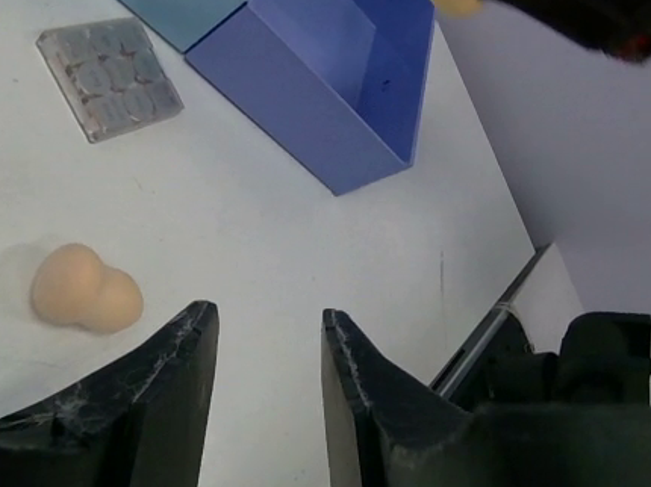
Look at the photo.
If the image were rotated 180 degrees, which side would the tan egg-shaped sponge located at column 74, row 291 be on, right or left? right
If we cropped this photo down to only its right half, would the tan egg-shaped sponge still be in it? no
